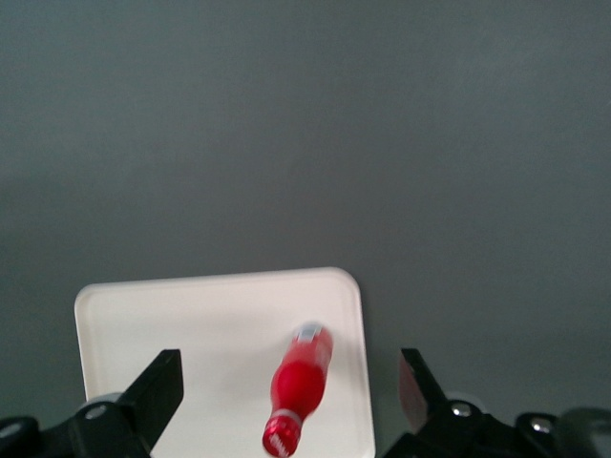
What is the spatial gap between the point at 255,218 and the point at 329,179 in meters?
0.100

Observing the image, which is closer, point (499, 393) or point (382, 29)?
point (382, 29)

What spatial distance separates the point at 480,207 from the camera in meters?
0.408

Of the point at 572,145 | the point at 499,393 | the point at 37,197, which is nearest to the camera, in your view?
the point at 572,145

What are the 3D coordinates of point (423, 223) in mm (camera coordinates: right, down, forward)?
(129, -7, 418)

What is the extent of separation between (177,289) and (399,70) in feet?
1.217

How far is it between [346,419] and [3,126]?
57.2cm

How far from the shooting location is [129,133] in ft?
1.464

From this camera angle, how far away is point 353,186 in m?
0.422

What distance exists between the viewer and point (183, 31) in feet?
1.387

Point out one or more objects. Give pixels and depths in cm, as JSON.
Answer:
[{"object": "tray", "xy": [163, 334], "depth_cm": 47.4}]

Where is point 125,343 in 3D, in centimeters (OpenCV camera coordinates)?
(-24.3, 15.0, 48.2)

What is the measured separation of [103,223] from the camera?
46.5 centimetres

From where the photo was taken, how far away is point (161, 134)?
441 millimetres

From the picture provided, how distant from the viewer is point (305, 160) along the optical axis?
1.394 ft

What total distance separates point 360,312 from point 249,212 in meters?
0.178

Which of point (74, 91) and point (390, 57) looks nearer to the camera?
point (390, 57)

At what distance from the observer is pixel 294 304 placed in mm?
448
